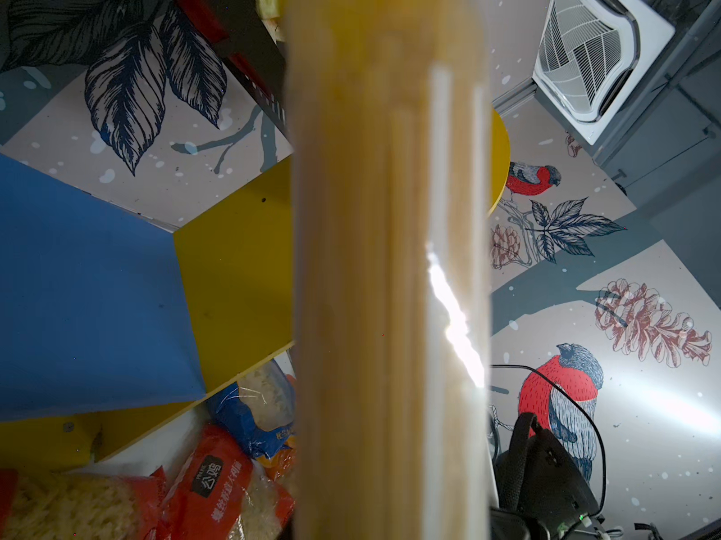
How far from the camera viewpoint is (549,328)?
69.9 cm

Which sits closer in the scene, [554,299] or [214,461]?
[214,461]

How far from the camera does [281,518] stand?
0.084 m

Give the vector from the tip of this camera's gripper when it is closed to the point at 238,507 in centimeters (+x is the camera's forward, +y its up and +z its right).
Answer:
(31.6, -23.5, -16.2)

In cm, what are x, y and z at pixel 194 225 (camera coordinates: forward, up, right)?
(40.1, 5.3, -20.5)

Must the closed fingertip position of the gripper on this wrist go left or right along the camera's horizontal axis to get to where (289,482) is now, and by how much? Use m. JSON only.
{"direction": "left", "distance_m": 0.026}

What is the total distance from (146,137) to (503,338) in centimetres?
81.6

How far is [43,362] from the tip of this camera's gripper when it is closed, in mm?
254

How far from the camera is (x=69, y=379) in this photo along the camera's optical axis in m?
0.232

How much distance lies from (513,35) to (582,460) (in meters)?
0.917

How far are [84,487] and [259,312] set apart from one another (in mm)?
197

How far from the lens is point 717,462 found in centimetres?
57.4

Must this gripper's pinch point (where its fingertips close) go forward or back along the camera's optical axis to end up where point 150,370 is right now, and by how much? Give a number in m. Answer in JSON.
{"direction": "forward", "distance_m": 0.194}

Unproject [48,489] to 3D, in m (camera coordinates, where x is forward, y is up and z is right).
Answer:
(0.273, -0.166, -0.250)

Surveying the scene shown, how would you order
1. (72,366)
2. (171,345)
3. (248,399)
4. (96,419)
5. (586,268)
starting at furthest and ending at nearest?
1. (586,268)
2. (248,399)
3. (96,419)
4. (171,345)
5. (72,366)

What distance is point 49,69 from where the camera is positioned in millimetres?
403

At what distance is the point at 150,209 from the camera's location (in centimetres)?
63.6

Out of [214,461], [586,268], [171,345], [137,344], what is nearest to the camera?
[137,344]

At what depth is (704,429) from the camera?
58.7cm

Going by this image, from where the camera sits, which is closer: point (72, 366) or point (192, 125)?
point (72, 366)

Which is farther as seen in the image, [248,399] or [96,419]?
[248,399]

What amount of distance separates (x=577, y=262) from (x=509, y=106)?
1.491ft

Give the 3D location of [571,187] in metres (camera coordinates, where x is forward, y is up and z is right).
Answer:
(0.736, 0.200, 0.548)

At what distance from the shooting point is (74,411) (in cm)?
23.1

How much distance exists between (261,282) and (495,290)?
60.9cm

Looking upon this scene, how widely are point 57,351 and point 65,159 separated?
40.1cm

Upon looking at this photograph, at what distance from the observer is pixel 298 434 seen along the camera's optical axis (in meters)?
0.079
